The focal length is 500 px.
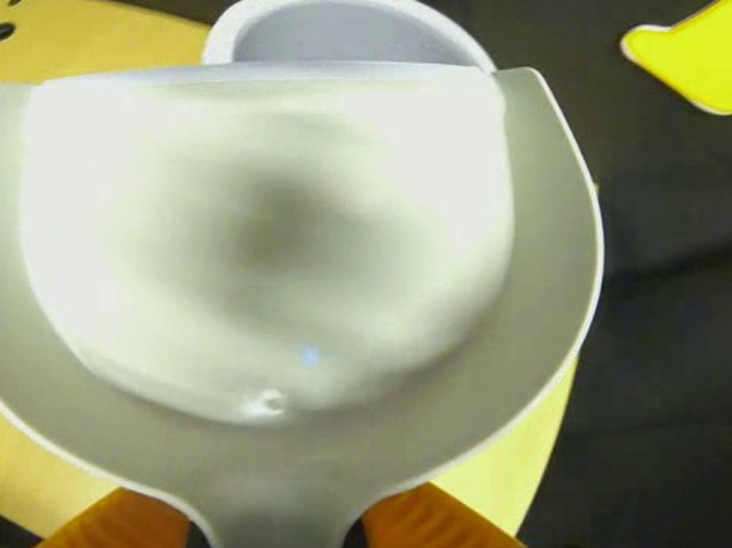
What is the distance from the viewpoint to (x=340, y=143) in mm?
168

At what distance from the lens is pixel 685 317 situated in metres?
0.680

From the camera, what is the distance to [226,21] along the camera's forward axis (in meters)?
0.314

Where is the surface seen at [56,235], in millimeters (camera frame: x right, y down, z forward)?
(-111, -14, 149)

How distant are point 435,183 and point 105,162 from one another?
122 millimetres

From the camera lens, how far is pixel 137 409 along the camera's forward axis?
13.8cm

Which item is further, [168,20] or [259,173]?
[168,20]

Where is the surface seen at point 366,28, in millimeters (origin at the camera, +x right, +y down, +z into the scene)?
(9, -259, 402)

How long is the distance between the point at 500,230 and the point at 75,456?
0.160 meters

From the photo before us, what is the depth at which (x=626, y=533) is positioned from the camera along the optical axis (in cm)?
60.7

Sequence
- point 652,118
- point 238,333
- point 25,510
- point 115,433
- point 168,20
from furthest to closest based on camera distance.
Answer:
1. point 168,20
2. point 652,118
3. point 25,510
4. point 238,333
5. point 115,433

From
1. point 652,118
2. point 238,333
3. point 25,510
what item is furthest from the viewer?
point 652,118

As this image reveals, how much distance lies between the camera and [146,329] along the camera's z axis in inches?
6.04

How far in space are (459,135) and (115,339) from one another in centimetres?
15.0

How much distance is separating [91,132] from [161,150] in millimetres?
29

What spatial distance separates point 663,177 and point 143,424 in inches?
25.93

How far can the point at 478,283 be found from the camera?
0.561 ft

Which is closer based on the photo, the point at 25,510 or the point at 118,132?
the point at 118,132

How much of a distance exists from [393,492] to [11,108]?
7.68 inches

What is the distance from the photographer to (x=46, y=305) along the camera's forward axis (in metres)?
0.143

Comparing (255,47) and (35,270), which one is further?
(255,47)

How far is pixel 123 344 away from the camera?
150 millimetres

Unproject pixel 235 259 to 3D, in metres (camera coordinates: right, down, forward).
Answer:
(-0.045, -0.005, 0.163)
